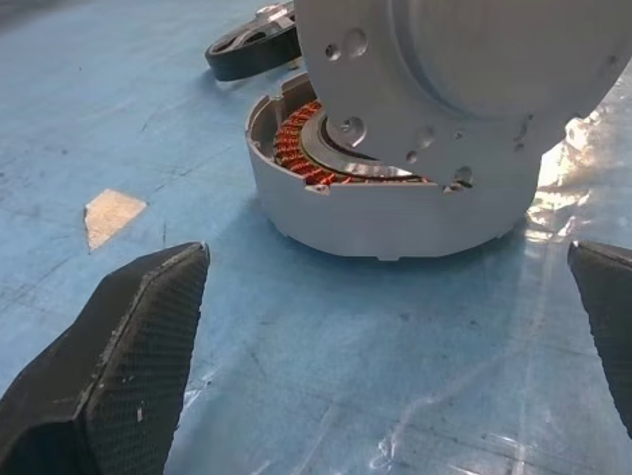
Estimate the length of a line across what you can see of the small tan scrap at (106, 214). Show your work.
Physical size: about 2.2 cm
Edge pixels: (85, 232), (131, 196)
Size in pixels = sqrt((131 - 85)^2 + (232 - 196)^2) = 58 px
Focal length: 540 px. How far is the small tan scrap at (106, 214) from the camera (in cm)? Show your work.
Depth = focal length * physical size / size in pixels = 540 * 2.2 / 58 = 20.5 cm
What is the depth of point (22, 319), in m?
0.153
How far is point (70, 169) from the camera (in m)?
0.221
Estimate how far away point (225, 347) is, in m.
0.139
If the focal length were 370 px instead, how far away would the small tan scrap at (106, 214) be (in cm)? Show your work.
Depth = focal length * physical size / size in pixels = 370 * 2.2 / 58 = 14.0 cm
